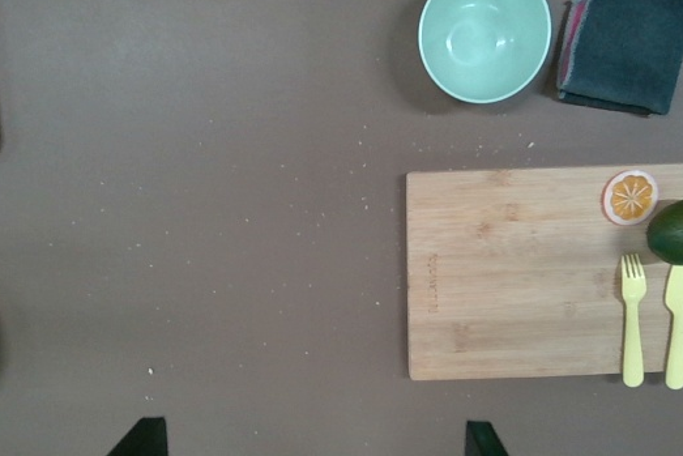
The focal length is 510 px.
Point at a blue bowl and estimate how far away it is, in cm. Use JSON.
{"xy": [486, 18], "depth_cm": 48.6}
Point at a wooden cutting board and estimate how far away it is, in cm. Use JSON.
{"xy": [515, 252], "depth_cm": 54.5}
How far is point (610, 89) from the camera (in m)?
0.493
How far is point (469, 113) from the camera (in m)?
0.525
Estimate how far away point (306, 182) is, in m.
0.544
